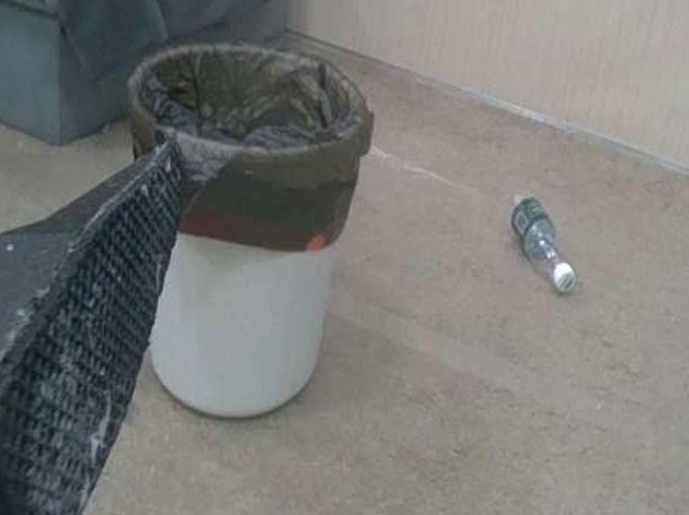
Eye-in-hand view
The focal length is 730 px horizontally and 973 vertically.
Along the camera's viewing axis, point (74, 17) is 112.7 cm out.
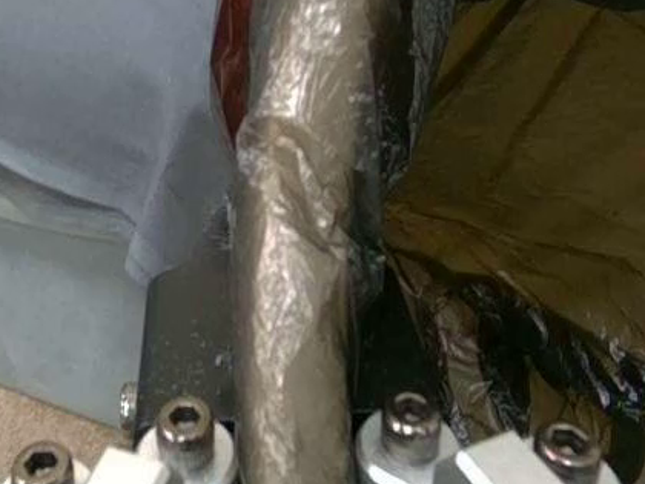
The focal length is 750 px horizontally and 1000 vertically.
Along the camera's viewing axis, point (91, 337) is 53.1 cm out.
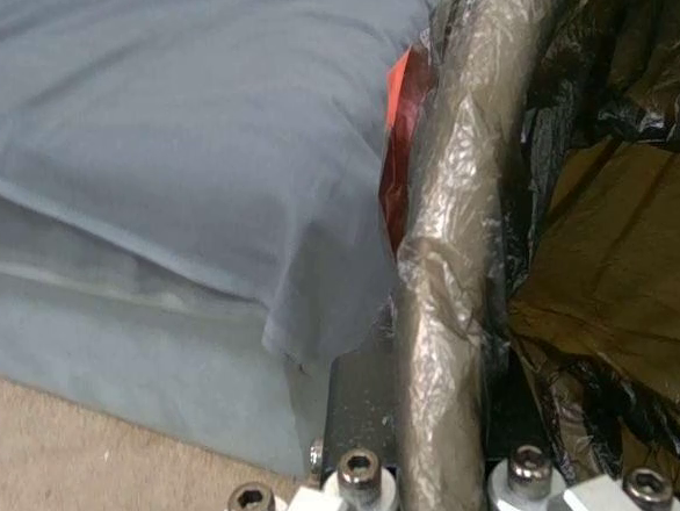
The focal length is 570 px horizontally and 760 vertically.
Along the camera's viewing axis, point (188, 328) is 52.2 cm out.
